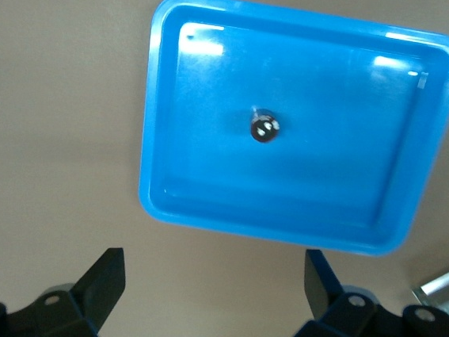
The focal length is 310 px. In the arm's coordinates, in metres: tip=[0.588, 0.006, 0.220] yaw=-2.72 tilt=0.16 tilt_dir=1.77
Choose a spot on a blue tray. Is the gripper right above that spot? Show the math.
Blue tray: pixel (359, 94)
Where the gripper would land: (231, 155)
Error right in the image ≈ 0.151 m
Error up in the image ≈ 0.074 m
Image right, in the arm's axes = (cos(yaw), sin(yaw)) = (cos(-2.72), sin(-2.72)) = (-0.912, -0.409)
Image up, in the arm's axes = (-sin(yaw), cos(yaw)) = (0.409, -0.912)
Move = error right × image right + error up × image up = 0.151 × (-0.912, -0.409) + 0.074 × (0.409, -0.912) = (-0.107, -0.129) m
Target = tip + move = (0.588, 0.006) + (-0.107, -0.129) = (0.481, -0.123) m
Distance to move = √((-0.107)² + (-0.129)²) = 0.168 m
Lined up (within 0.02 m)? 0.168 ≥ 0.02, so no
